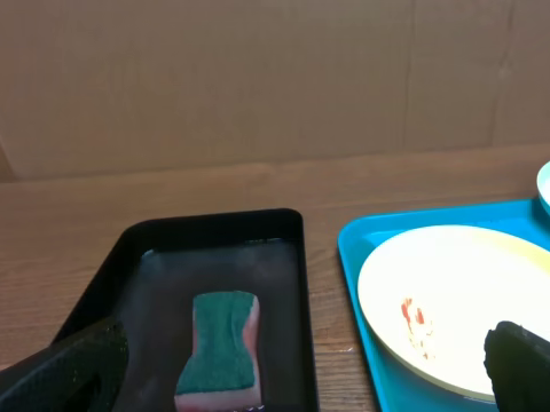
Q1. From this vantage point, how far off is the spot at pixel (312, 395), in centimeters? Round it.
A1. 24

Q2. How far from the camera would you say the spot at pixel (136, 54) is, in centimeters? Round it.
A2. 57

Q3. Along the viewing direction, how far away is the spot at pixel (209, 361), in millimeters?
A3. 259

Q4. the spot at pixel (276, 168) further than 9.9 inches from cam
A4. Yes.

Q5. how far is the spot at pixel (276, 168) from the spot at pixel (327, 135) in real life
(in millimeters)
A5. 100

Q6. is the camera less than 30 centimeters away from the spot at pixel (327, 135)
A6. No.

